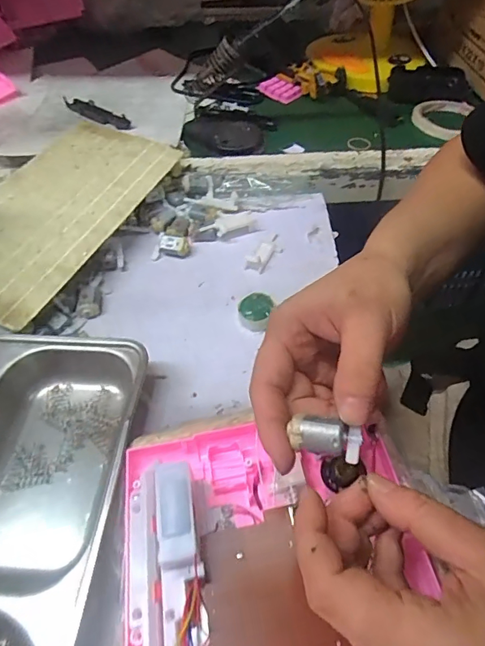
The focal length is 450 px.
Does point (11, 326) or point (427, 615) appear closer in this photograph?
point (427, 615)

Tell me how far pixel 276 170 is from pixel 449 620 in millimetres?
467

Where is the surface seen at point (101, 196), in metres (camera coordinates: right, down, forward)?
(-0.142, -0.129, 0.456)

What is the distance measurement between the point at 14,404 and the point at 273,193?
1.103 ft

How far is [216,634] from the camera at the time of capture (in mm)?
236

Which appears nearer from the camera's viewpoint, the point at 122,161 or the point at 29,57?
the point at 122,161

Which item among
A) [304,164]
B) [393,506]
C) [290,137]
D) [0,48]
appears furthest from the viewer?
[0,48]

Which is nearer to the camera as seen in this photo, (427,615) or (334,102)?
(427,615)

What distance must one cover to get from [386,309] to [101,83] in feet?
2.175

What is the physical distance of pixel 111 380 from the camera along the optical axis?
0.367m

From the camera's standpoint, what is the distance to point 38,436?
34.4 centimetres

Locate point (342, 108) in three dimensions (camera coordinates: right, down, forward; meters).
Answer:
(0.150, -0.319, 0.643)

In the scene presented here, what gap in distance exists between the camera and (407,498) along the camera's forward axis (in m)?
0.204

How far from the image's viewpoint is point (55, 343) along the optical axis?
14.00 inches

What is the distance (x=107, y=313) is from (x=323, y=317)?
0.789ft

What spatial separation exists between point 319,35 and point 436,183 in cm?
58.9

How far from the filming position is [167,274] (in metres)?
0.448

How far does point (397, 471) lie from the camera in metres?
0.285

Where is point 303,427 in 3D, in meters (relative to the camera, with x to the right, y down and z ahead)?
(0.030, 0.050, 0.219)

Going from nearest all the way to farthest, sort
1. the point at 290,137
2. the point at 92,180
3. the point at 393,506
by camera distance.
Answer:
the point at 393,506
the point at 92,180
the point at 290,137

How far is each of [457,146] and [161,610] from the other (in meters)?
0.392

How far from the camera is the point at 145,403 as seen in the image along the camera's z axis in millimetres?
361

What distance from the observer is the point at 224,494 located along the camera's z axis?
11.35 inches
